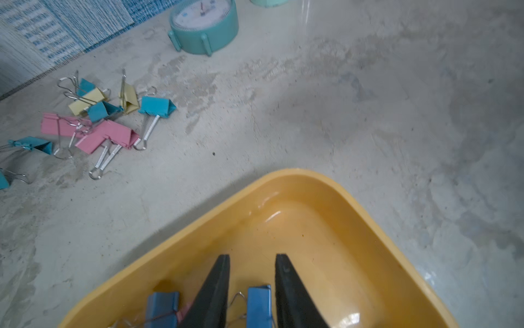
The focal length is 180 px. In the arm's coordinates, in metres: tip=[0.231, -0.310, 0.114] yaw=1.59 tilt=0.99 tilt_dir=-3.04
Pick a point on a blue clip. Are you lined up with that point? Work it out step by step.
Blue clip: pixel (258, 305)
Spot straight below the gripper: (265, 265)
Gap right in the picture ≈ -0.004 m
Gap up in the picture ≈ -0.025 m
Picture right, in the arm's axes = (cos(yaw), sin(yaw)) = (cos(1.59), sin(1.59)) = (-0.019, 1.000)
Picture up, in the arm's axes = (-sin(yaw), cos(yaw)) = (-1.000, -0.019)
Move = gap right * picture right + gap up * picture up = -0.004 * (-0.019, 1.000) + (-0.025) * (-1.000, -0.019) = (0.025, -0.004) m
Goal = tip + move = (0.231, -0.310) + (0.025, -0.004) = (0.256, -0.314) m
Distance to move = sqrt(0.025^2 + (-0.004)^2) = 0.025 m
Lined up (within 0.02 m)? 0.025 >= 0.02, so no
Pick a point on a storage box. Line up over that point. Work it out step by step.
Storage box: pixel (297, 172)
Spot straight below the gripper: (265, 265)
Gap right in the picture ≈ 0.031 m
Gap up in the picture ≈ 0.057 m
Picture right, in the arm's axes = (cos(yaw), sin(yaw)) = (cos(1.59), sin(1.59)) = (-0.019, 1.000)
Picture up, in the arm's axes = (-sin(yaw), cos(yaw)) = (-1.000, -0.019)
Move = gap right * picture right + gap up * picture up = 0.031 * (-0.019, 1.000) + 0.057 * (-1.000, -0.019) = (-0.058, 0.030) m
Goal = tip + move = (0.231, -0.310) + (-0.058, 0.030) = (0.173, -0.280) m
Distance to move = sqrt((-0.058)^2 + 0.030^2) = 0.065 m
Lined up already (within 0.02 m)? 0.065 >= 0.02, so no
